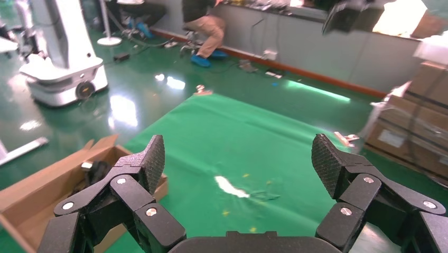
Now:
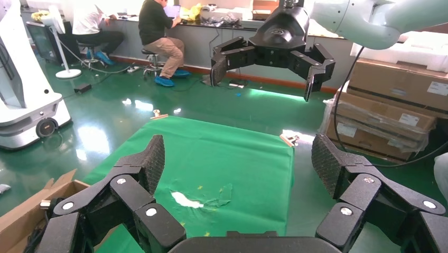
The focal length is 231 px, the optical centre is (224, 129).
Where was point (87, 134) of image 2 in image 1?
[120, 103]
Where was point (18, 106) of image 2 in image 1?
[63, 66]
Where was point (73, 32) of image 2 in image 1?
[118, 0]
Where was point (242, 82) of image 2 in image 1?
[279, 72]
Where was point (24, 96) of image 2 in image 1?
[69, 57]
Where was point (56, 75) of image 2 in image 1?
[98, 41]
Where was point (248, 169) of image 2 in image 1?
[299, 164]
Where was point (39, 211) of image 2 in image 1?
[80, 172]
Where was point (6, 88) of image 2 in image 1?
[54, 47]
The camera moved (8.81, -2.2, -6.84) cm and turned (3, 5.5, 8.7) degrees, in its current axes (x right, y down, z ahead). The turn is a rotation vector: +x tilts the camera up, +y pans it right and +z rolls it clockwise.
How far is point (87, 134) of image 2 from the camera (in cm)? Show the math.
Same point in image 1: (120, 103)
Lens distortion: small
Corrected for the turn = (120, 103) rotated by (-3, -5.5, -8.7) degrees = (90, 133)
Shift in x = 90 - 87 = 3 px, too small to triangulate
Depth ≈ 229.7 cm
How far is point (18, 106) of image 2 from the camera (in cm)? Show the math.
Same point in image 1: (63, 66)
Lens distortion: small
Corrected for the turn = (63, 66) rotated by (-3, -5.5, -8.7) degrees = (22, 103)
Shift in x = 22 - 18 = 4 px, too small to triangulate
Depth ≈ 205.5 cm
